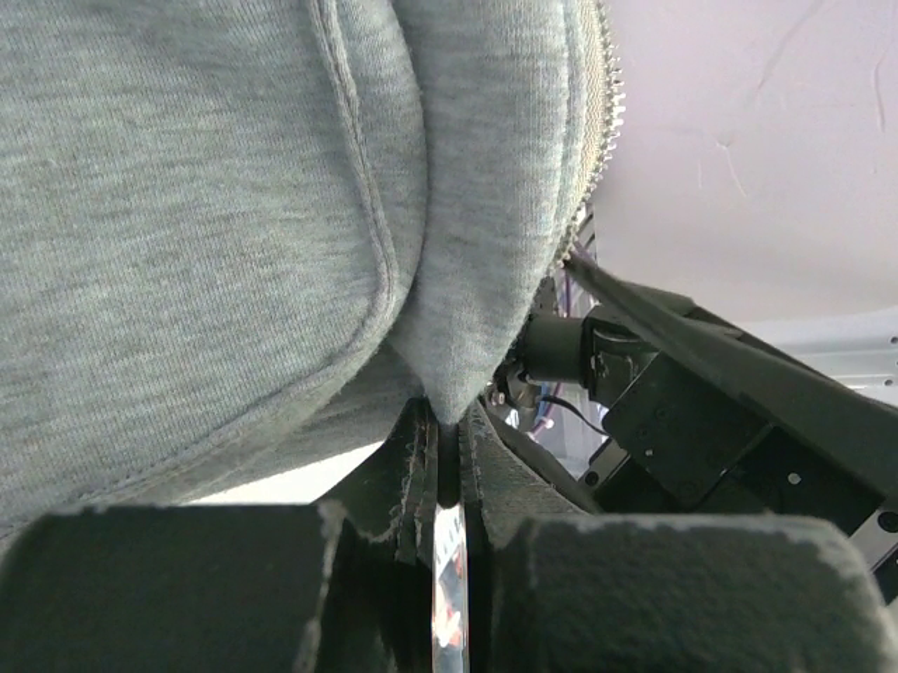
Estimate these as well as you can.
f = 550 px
- pixel of the rumpled grey-green fleece jacket: [183, 211]
